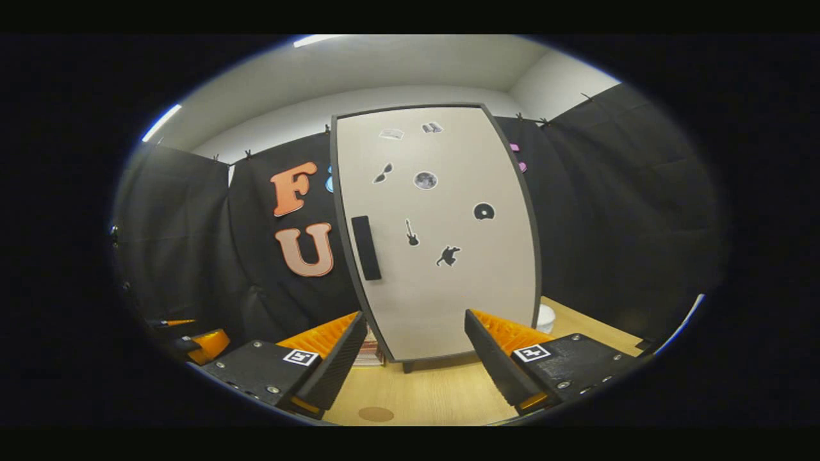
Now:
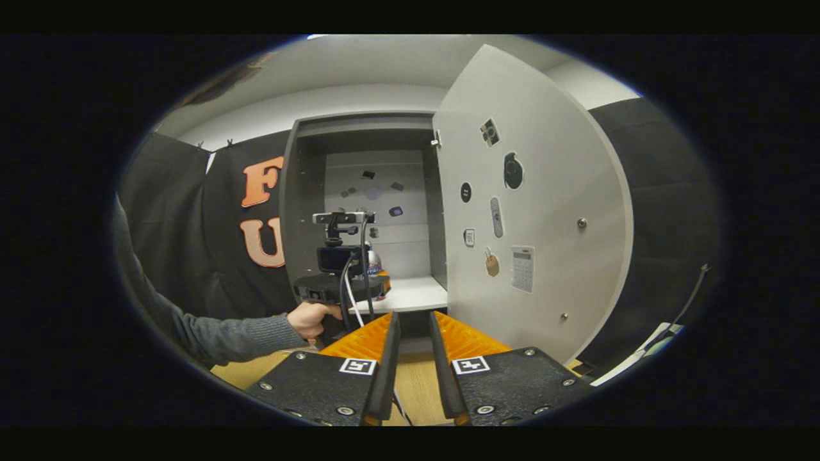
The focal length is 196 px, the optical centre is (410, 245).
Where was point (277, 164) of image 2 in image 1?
[306, 170]
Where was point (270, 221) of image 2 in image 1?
[308, 229]
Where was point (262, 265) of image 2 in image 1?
[303, 275]
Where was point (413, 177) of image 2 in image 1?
hidden
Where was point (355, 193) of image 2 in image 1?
hidden
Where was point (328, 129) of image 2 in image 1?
hidden
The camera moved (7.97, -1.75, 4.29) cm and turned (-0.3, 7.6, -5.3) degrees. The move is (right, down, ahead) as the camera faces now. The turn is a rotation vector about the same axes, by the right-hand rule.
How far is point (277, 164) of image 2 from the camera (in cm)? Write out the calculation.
Match in image 1: (306, 170)
Lens distortion: too large to triangulate
Depth ~ 71.0 cm
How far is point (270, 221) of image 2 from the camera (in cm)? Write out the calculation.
Match in image 1: (308, 229)
Lens distortion: too large to triangulate
Depth ~ 76.9 cm
